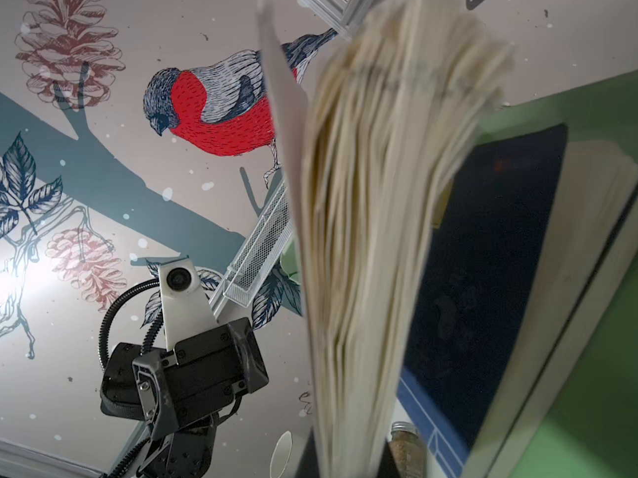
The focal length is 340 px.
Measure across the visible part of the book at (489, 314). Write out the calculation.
Actual span ≈ 12.5 cm
Endpoints: (423, 434), (587, 141)
Apparent span = √((587 − 423)² + (434 − 141)²) = 336 px
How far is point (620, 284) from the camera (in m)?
0.13
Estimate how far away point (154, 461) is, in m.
0.36
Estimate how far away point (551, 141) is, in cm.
12.1
